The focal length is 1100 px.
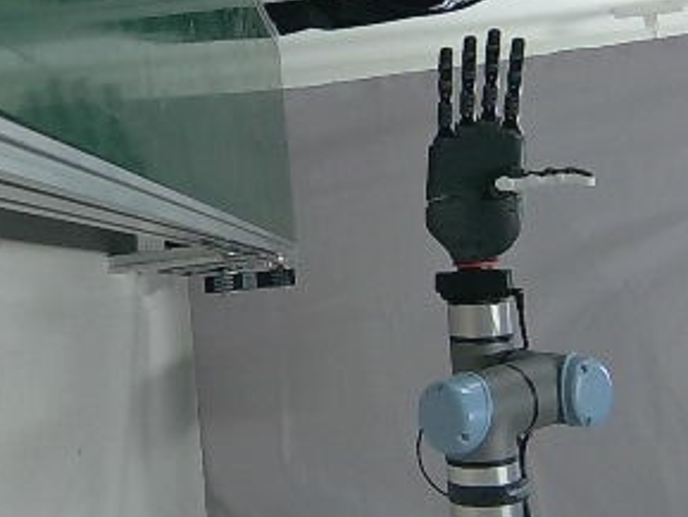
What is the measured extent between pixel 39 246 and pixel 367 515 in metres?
0.848

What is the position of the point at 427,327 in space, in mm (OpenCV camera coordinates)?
(124, 102, 1688)

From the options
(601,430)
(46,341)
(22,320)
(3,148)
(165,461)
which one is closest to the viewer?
(3,148)

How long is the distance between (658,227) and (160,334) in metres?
0.738

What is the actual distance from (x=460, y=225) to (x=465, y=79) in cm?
17.6

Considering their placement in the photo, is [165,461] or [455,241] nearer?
[455,241]

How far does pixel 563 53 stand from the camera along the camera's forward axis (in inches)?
65.37

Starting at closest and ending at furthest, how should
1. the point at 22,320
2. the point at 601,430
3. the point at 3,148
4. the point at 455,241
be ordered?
1. the point at 3,148
2. the point at 22,320
3. the point at 455,241
4. the point at 601,430

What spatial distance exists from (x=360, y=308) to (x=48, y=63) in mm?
1290

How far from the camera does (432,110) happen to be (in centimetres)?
168.8

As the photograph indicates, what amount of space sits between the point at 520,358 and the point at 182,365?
560 millimetres

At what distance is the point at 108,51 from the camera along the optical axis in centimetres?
52.1

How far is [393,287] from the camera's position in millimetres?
1691

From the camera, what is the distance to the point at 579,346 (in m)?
1.654

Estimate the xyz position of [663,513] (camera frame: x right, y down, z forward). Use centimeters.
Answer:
(44.7, 35.5, 163.8)

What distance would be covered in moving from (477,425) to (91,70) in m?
0.746

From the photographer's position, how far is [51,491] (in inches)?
39.26

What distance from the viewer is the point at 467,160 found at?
1302 mm

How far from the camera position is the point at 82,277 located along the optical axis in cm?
114.0

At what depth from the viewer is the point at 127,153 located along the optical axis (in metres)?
0.549

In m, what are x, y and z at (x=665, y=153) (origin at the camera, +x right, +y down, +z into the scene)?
(0.470, -0.156, 1.648)

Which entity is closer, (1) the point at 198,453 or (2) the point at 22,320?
(2) the point at 22,320

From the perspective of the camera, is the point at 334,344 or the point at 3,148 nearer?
the point at 3,148
